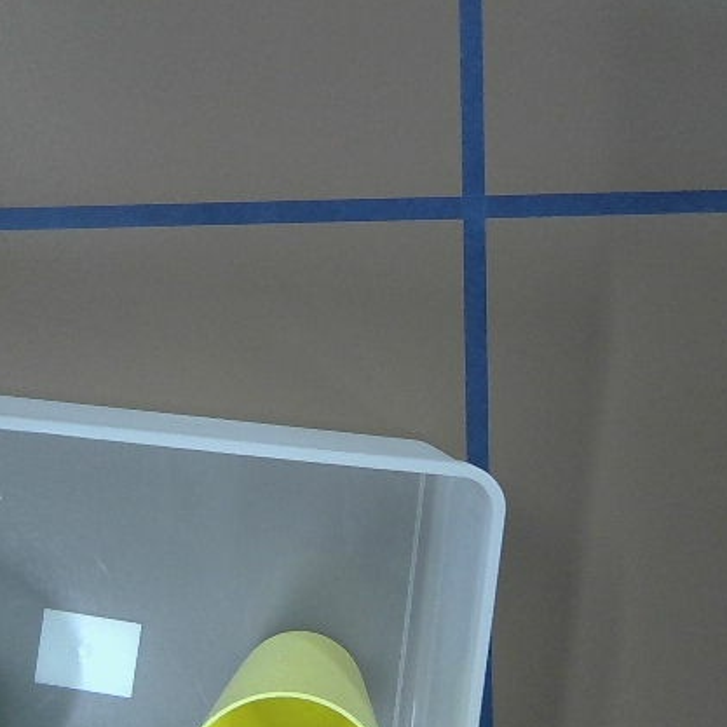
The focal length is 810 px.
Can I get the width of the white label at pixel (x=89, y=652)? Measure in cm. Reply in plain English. The width of the white label at pixel (x=89, y=652) is 4.5 centimetres.
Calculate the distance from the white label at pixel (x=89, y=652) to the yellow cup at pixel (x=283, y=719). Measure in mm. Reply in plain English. The white label at pixel (x=89, y=652) and the yellow cup at pixel (x=283, y=719) are 92 millimetres apart.
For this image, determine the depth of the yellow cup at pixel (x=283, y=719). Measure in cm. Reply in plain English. From the lens, the yellow cup at pixel (x=283, y=719) is about 35.8 centimetres away.
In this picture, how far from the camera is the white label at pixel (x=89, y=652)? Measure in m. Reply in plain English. The z-distance from the camera to the white label at pixel (x=89, y=652) is 0.368 metres.
